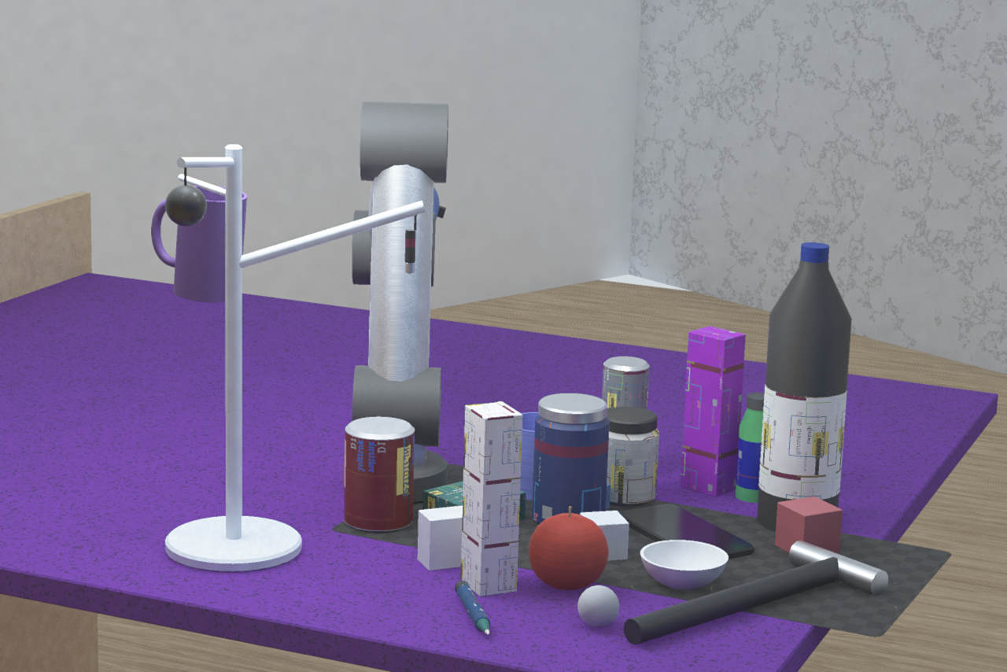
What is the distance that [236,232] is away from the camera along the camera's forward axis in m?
2.221

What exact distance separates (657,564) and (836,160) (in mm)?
4488

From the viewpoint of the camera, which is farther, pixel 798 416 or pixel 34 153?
pixel 34 153

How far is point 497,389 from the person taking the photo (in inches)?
115.42

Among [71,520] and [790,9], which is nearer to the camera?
[71,520]

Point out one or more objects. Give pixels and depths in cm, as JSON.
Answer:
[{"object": "marker", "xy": [473, 607], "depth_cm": 213.9}, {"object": "bottle", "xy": [805, 389], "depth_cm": 236.8}]

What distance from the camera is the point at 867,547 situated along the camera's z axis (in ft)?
7.801

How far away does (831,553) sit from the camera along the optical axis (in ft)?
7.472

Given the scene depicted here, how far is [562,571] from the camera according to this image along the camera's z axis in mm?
2193

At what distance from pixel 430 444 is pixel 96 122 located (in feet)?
11.690

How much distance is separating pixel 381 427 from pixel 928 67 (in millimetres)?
4203

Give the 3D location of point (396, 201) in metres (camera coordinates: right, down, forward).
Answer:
(-0.118, -0.149, 2.466)

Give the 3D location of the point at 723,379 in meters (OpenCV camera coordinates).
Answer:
(0.246, 0.049, 2.493)

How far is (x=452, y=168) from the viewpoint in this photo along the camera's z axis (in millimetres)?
6691

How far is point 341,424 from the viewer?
9.049 feet

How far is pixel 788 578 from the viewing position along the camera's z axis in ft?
7.262

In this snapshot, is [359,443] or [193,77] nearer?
[359,443]

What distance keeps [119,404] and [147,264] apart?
10.706 ft
